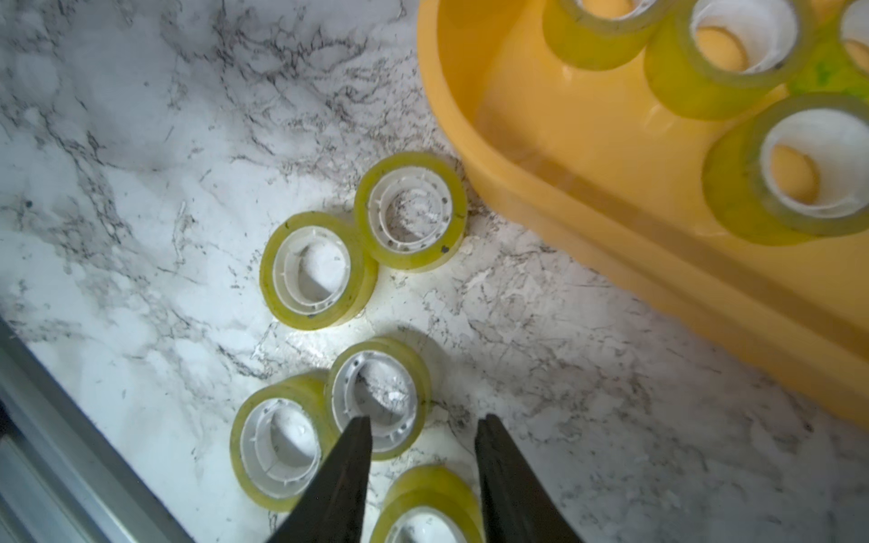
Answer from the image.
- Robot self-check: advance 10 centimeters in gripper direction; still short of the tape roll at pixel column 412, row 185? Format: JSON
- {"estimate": false}
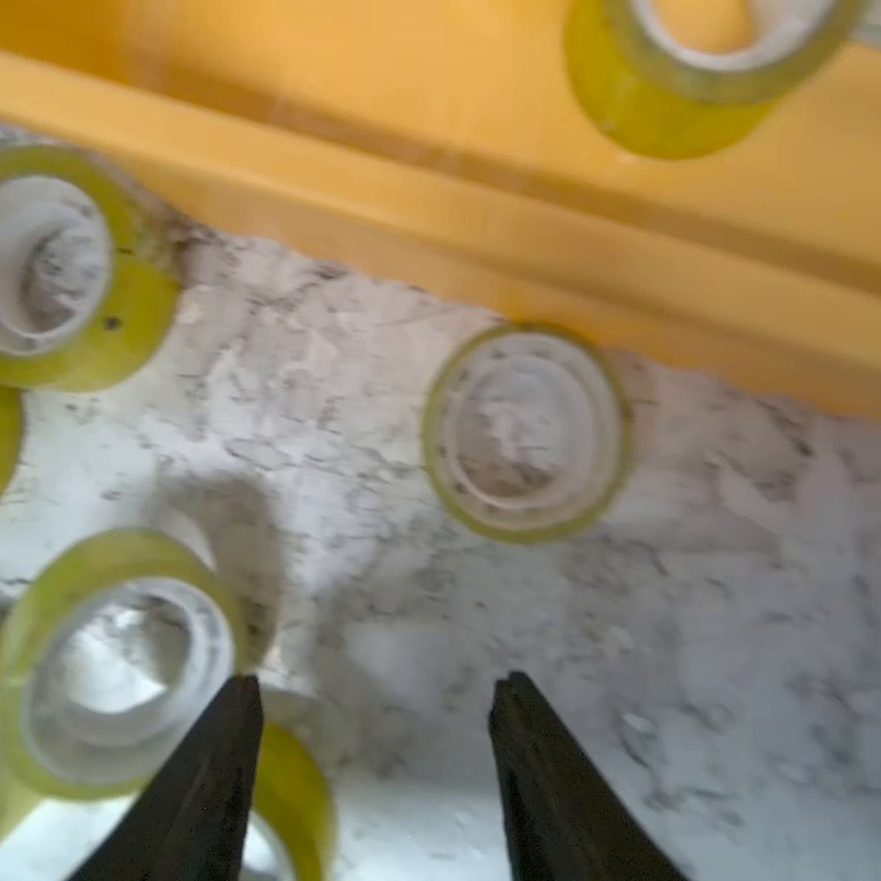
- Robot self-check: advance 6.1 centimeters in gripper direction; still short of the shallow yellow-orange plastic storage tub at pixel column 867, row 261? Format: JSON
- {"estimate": false}
